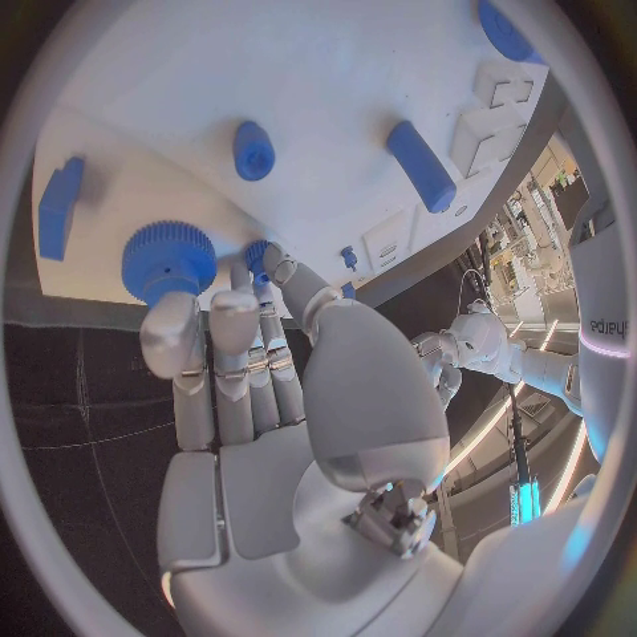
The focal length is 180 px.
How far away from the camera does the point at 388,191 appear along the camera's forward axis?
0.123 meters

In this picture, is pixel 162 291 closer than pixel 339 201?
Yes

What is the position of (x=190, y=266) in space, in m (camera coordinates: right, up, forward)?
(-0.071, 0.025, 0.089)

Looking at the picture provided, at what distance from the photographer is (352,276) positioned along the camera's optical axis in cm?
26.6

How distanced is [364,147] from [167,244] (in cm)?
10.6

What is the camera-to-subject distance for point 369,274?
0.962 feet

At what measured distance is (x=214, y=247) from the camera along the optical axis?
10.4 cm

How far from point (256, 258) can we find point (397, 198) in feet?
0.413

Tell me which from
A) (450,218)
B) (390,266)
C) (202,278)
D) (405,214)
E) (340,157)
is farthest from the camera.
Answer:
(390,266)

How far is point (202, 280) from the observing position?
106 mm

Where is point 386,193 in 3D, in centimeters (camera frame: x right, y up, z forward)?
(6.0, 8.2, 12.5)

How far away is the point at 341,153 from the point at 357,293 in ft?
1.046

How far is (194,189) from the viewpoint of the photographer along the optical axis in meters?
0.065

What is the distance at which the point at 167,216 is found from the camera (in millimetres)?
68

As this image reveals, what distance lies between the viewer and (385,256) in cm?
22.8

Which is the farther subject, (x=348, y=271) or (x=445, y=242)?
(x=445, y=242)

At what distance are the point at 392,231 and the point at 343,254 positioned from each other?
59 millimetres

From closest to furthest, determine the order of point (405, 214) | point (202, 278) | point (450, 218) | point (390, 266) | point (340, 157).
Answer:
1. point (340, 157)
2. point (202, 278)
3. point (405, 214)
4. point (450, 218)
5. point (390, 266)

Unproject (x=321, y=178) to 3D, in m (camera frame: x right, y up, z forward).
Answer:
(0.005, 0.058, 0.082)

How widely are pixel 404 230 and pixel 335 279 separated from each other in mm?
106

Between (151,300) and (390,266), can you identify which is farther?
(390,266)

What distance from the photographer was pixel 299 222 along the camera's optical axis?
0.368 ft

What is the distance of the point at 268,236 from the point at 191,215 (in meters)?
0.055
